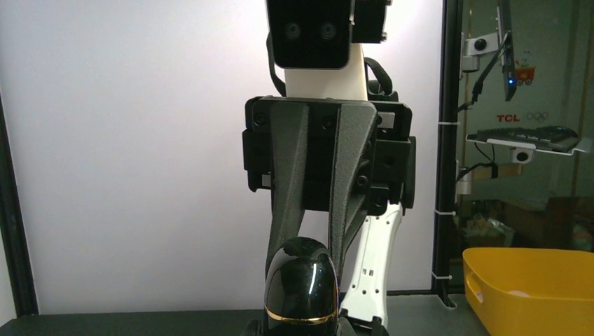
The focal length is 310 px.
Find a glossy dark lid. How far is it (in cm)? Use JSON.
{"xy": [302, 287], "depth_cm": 8.2}
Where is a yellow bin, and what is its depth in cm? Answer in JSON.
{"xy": [529, 285], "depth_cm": 68.0}
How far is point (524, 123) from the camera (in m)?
2.305
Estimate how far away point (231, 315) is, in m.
0.699
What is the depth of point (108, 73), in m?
0.663
